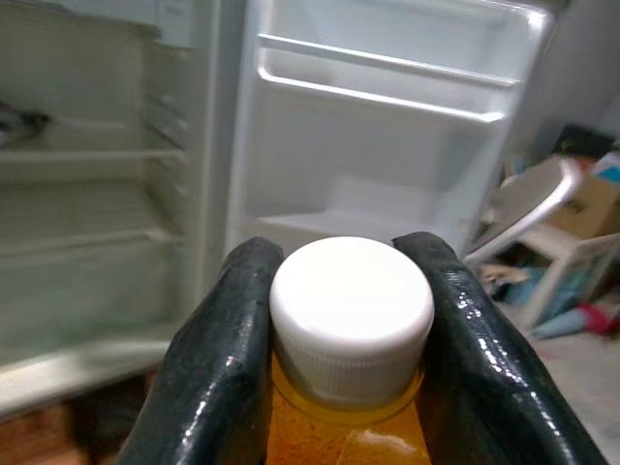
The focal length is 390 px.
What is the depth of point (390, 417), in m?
0.071
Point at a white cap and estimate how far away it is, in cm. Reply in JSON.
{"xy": [352, 300], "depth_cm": 6.4}
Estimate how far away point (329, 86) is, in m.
0.508
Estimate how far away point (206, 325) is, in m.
0.063
